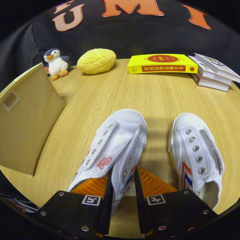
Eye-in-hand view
depth reading for pixel [62, 89] ... 0.39 m.
camera-to-yellow book at pixel [162, 63] distance ... 0.31 m.
pixel [198, 102] distance from the yellow book at pixel [162, 63] ... 0.19 m.
pixel [154, 45] compared to pixel [136, 76], nearer ... Pixel [136, 76].
pixel [116, 91] depth (from camera) ... 0.31 m.
